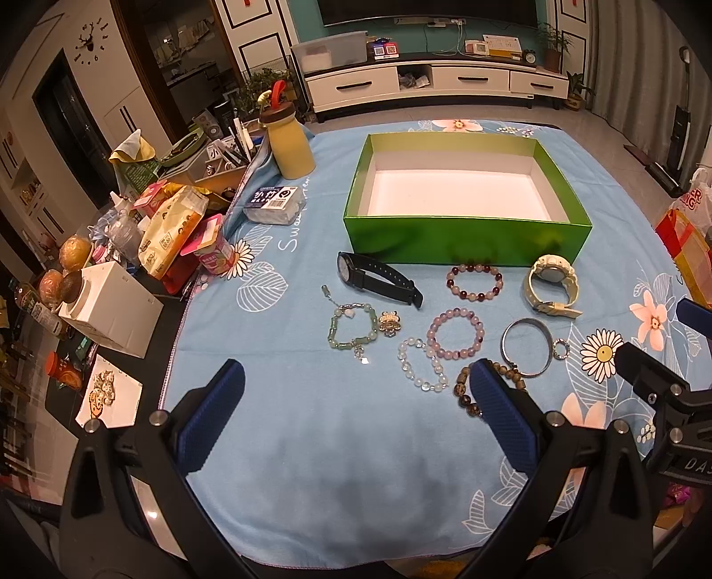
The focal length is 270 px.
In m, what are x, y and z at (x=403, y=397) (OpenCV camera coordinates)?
(0.043, 0.105, 0.230)

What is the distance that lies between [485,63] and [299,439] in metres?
2.18

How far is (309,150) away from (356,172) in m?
0.20

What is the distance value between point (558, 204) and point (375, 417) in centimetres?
34.6

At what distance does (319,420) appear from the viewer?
231 mm

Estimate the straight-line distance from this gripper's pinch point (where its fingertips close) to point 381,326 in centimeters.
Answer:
14.4

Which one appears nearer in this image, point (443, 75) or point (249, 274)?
point (249, 274)

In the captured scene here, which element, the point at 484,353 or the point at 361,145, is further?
the point at 361,145

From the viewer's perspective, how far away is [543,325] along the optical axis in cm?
23.2

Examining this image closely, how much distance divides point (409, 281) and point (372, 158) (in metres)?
0.23

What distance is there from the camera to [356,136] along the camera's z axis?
1.755 ft

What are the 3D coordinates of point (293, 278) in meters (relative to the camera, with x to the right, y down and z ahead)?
(-0.078, -0.005, 0.337)

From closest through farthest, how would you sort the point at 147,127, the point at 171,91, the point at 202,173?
1. the point at 202,173
2. the point at 147,127
3. the point at 171,91

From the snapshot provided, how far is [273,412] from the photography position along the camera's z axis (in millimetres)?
241

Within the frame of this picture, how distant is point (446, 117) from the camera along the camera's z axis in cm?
148.7

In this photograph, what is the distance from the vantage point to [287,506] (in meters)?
0.18

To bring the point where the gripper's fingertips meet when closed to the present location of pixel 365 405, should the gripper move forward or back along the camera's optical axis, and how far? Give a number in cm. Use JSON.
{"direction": "forward", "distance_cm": 10.2}

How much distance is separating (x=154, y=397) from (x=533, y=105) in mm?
2706

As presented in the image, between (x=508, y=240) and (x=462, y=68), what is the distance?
6.116 ft

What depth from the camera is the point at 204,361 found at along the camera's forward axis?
0.946 ft

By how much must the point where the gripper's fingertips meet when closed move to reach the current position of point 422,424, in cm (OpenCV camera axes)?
(5.8, 9.0, 8.2)

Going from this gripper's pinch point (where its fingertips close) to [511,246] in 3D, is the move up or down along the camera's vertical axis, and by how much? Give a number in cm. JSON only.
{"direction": "up", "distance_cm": 7.3}

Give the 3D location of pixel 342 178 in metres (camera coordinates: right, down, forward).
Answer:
(-0.023, -0.177, 0.446)

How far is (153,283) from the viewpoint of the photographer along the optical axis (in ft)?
1.30

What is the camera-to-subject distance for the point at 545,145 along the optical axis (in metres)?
0.43

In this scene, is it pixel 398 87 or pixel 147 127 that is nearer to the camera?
pixel 398 87

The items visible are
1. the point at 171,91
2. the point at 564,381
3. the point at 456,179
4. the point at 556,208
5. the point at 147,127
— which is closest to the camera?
the point at 564,381
